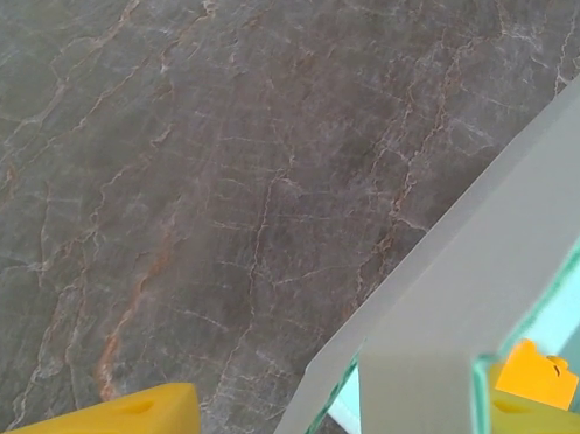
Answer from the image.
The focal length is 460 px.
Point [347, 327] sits 20.9 cm from the camera.
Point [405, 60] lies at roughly 27.0 cm from the camera.
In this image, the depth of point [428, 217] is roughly 23.4 cm.
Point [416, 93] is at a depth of 26.2 cm.
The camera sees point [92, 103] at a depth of 25.5 cm.
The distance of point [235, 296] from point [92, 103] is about 13.3 cm.
